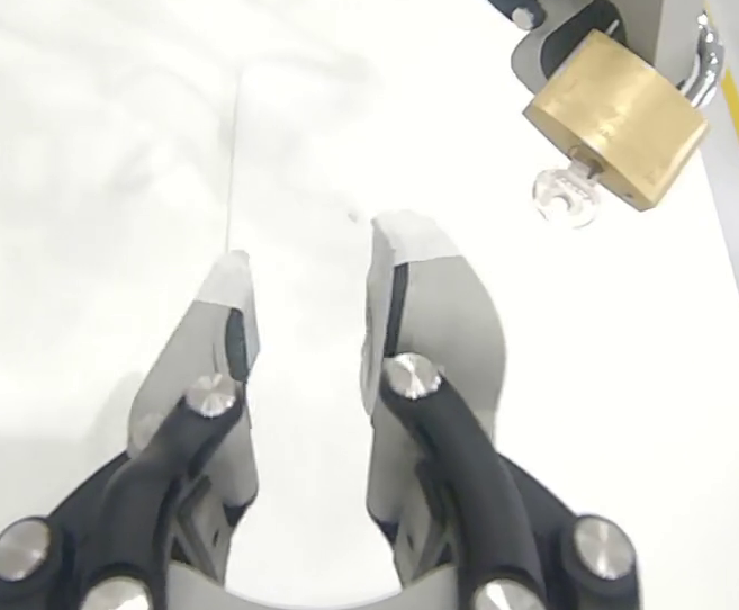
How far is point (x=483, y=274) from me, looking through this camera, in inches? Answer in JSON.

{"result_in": 14.4}

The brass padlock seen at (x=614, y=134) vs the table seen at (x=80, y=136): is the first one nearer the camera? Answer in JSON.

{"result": true}

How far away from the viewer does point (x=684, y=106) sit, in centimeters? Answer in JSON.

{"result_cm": 15.7}

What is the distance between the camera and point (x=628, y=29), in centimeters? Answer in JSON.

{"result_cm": 15.5}

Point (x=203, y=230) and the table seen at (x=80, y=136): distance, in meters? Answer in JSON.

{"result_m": 0.085}

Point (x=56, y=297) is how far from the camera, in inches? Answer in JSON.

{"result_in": 9.9}

